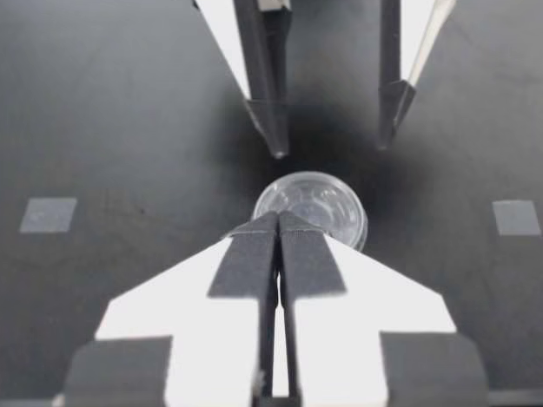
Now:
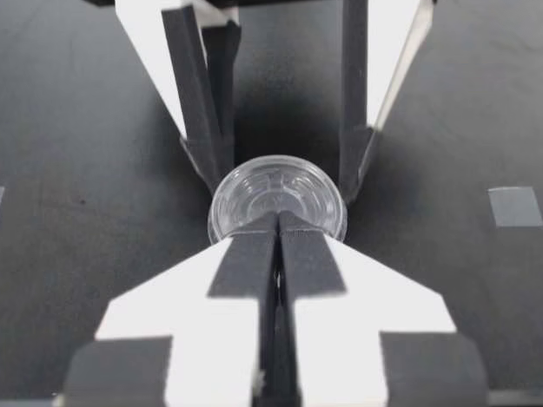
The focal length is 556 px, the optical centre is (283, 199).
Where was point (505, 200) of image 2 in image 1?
[507, 211]
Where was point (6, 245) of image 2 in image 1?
[79, 247]
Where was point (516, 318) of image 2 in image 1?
[513, 314]
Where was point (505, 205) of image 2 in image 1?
[507, 216]
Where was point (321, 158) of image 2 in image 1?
[345, 174]
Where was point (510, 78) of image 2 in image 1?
[516, 102]
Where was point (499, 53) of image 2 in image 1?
[507, 79]
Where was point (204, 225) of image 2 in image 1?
hidden
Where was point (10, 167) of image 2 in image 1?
[81, 181]
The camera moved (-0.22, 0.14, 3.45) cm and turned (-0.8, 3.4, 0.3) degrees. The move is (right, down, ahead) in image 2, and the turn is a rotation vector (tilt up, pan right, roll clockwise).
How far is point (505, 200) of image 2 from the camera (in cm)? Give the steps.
Match in image 1: (507, 211)
Lens distortion: small
Corrected for the turn = (507, 211) rotated by (0.8, -3.4, -0.3) degrees = (470, 202)
Shift in x = 470 - 505 = -35 px
Pixels from centre = 470 - 283 = 187 px
Depth = (focal length · move right - pixels from centre · move ahead) / shift = (556 · (-0.22) - 187 · 3.45) / (-35) = (-122.32 - 645.15) / (-35) = -767.47 / (-35) = 21.9 cm
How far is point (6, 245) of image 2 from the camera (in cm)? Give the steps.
Match in image 1: (79, 247)
Lens distortion: small
Corrected for the turn = (79, 247) rotated by (0.8, -3.4, -0.3) degrees = (41, 241)
Shift in x = 41 - 6 = 35 px
Pixels from centre = 41 - 283 = -242 px
Depth = (focal length · move right - pixels from centre · move ahead) / shift = (556 · (-0.22) - (-242) · 3.45) / 35 = (-122.32 - (-834.9)) / 35 = 712.58 / 35 = 20.4 cm
